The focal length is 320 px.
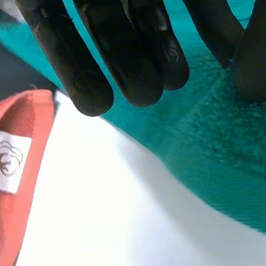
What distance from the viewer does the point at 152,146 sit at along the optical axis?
0.811ft

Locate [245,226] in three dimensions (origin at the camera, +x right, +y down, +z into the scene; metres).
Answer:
(0.071, 0.059, 0.200)

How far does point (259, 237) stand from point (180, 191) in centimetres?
6.0

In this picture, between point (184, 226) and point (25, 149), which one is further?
point (25, 149)

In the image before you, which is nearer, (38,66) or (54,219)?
(54,219)

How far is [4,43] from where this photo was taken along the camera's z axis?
0.350 metres

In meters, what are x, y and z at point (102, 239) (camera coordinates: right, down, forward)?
(-0.021, 0.076, 0.242)

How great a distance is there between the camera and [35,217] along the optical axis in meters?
0.273

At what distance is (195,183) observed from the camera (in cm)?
22.3

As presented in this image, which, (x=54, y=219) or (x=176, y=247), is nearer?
(x=176, y=247)

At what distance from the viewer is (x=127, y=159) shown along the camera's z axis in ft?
0.848

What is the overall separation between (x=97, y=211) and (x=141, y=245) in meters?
0.044

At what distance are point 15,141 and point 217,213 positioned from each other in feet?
0.611

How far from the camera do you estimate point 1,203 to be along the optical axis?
27.6 cm

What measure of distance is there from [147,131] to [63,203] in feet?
0.284

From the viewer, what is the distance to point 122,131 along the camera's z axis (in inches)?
10.54

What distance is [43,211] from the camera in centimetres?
27.3
